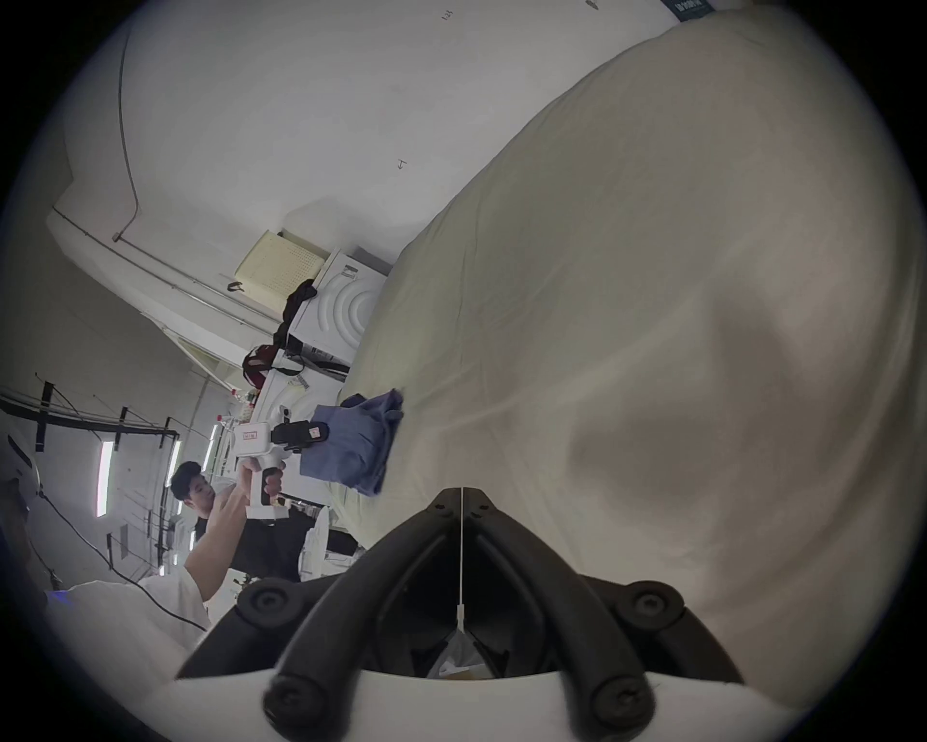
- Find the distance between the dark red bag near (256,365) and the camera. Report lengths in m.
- About 0.968 m
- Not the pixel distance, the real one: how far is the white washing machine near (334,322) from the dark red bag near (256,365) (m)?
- About 0.421 m
